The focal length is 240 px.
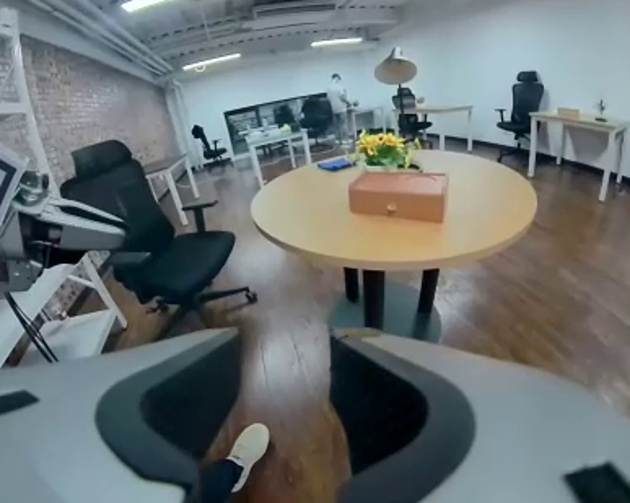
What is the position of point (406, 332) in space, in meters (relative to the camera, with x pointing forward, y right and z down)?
(1.043, 0.392, 0.355)

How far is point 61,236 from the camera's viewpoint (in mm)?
182

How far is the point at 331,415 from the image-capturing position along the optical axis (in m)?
0.858

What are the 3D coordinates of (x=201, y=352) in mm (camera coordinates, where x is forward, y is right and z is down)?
(77, -38, 36)

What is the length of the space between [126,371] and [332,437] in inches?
38.13

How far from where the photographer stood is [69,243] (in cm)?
19.1

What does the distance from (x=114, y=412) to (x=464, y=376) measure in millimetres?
90

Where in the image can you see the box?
(401, 196)

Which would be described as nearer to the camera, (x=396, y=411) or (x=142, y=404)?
(x=142, y=404)

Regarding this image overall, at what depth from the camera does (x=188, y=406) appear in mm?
68

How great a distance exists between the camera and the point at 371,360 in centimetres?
8.0

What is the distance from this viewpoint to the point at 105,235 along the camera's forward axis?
0.222m

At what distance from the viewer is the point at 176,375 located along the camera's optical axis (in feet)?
0.209

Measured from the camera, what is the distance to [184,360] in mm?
70

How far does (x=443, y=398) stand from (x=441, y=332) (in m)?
1.186
